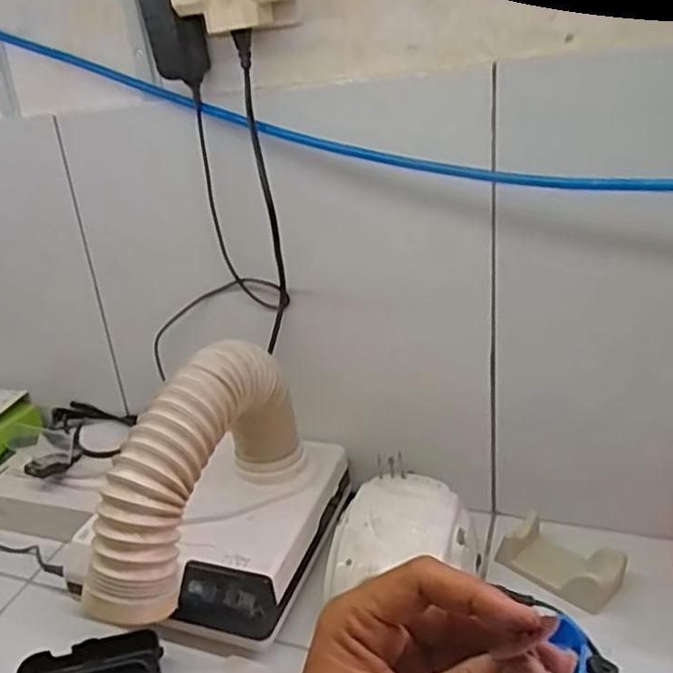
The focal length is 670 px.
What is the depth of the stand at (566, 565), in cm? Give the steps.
Edges: (504, 536), (616, 593)
True size ≈ 10.3 cm
Size in pixels = sqrt((616 - 504)^2 + (593 - 536)^2) = 126 px
Depth = focal length * true size / size in pixels = 670 * 10.3 / 126 = 54.8 cm
